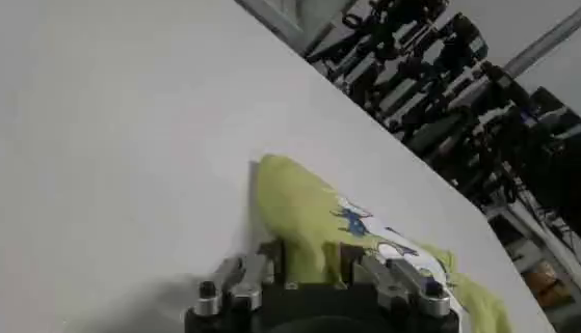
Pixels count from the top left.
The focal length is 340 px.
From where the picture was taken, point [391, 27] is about 1.045 metres away.
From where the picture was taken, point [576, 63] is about 1.653 metres away.
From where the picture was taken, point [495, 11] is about 1.563 metres away.
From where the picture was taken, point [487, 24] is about 1.593 metres away.
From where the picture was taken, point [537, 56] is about 1.643 metres away.
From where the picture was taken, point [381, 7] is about 1.072 metres away.
